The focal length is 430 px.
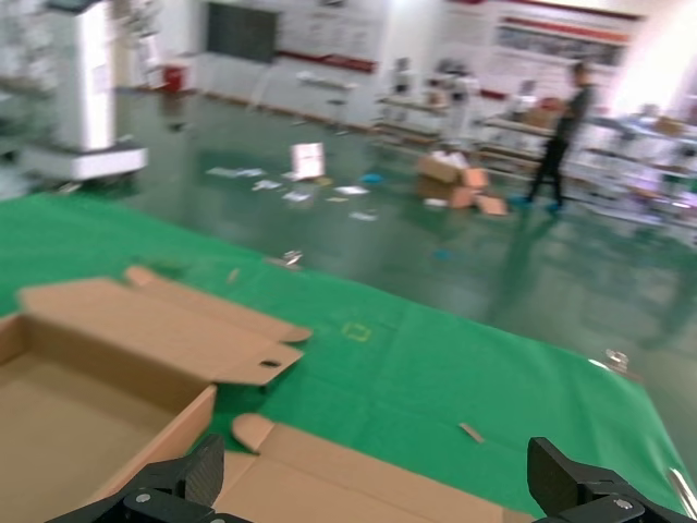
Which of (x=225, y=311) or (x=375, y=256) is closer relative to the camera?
(x=225, y=311)

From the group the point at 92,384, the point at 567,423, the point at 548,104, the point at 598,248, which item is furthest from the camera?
the point at 548,104

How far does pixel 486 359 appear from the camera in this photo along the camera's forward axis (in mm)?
646

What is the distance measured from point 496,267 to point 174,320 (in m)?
2.726

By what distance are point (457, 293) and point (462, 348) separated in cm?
190.7

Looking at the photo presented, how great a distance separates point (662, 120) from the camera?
4210 millimetres

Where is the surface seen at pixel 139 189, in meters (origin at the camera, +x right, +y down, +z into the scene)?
(-1.545, -0.552, 3.110)

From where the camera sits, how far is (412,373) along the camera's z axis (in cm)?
58.2

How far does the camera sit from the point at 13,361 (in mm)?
460

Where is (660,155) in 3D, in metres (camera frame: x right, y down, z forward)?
(3.154, -1.111, 4.297)

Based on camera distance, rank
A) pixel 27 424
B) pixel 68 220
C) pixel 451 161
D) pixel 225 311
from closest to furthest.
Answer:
pixel 27 424 → pixel 225 311 → pixel 68 220 → pixel 451 161

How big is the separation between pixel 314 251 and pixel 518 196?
298.6 centimetres

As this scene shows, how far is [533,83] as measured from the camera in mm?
4724

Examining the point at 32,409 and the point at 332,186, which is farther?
the point at 332,186

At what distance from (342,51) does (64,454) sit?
19.405 ft

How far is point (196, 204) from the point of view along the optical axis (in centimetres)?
307.2

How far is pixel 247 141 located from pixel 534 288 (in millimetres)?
3517

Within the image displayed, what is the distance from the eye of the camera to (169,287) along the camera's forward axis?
65.8 centimetres

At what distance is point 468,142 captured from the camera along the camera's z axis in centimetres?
519.4

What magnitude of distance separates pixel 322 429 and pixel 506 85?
5.236 m

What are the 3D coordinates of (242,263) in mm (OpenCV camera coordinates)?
(-199, -2, 785)

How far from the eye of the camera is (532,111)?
4801 millimetres

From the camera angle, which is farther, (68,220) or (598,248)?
(598,248)
